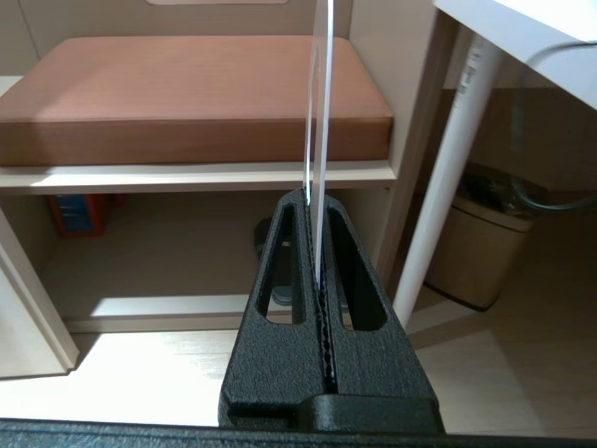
How far would I have to move to get from pixel x=462, y=298 to the bin near x=482, y=248 in a straight line?
A. 17.1 cm
B. 8.7 cm
Answer:
A
The bin near x=482, y=248 is how far from the camera?
A. 349.8 cm
B. 678.8 cm
C. 180.3 cm
D. 92.9 cm
Answer:
D
How far is pixel x=382, y=199 from where the picture was taken?
A. 77.7 cm
B. 154.5 cm
Answer:
A
Distance from camera to pixel x=23, y=276: does it exceed 41 cm?
A. Yes
B. No
Answer:
A
Depth-wise, pixel x=126, y=115 or pixel x=74, y=391: which comes first?
A. pixel x=126, y=115
B. pixel x=74, y=391
Answer:
A
